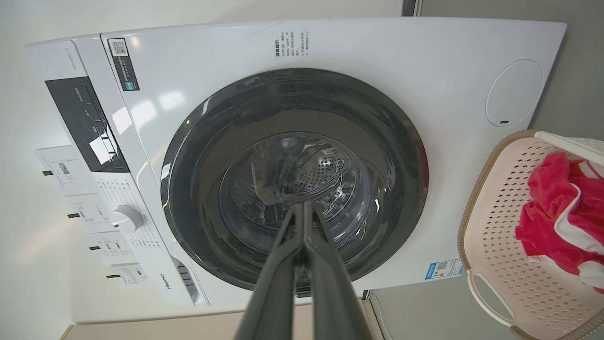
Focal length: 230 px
<question>is the basket at (491, 207) nearer to camera compared to the point at (138, 263)
Answer yes or no.</question>
<answer>Yes</answer>
<question>How much distance separates the camera from the point at (377, 272)?</question>
<answer>24.3 inches</answer>
<question>how far away is the point at (471, 32) from the camera in this shot</question>
<answer>14.0 inches</answer>
<question>Need to know if the point at (360, 57) is further from the camera than the point at (532, 284). Answer yes or no.</question>
<answer>No</answer>
